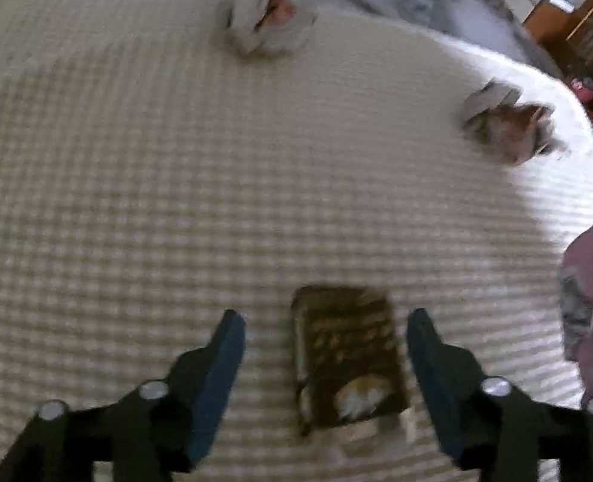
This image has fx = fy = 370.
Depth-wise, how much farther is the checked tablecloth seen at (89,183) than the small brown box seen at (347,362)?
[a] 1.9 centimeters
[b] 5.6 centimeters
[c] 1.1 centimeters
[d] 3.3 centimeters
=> d
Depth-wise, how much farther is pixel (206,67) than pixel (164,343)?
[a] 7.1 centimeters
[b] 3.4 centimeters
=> a
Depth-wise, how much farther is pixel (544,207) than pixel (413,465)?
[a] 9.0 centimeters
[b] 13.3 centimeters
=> a
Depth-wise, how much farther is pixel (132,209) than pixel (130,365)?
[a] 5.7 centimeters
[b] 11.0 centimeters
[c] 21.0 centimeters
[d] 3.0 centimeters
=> d
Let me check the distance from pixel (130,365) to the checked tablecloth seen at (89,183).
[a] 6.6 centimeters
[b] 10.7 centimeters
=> b
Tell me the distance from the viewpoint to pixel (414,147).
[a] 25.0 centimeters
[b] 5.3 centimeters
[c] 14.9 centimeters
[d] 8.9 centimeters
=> a
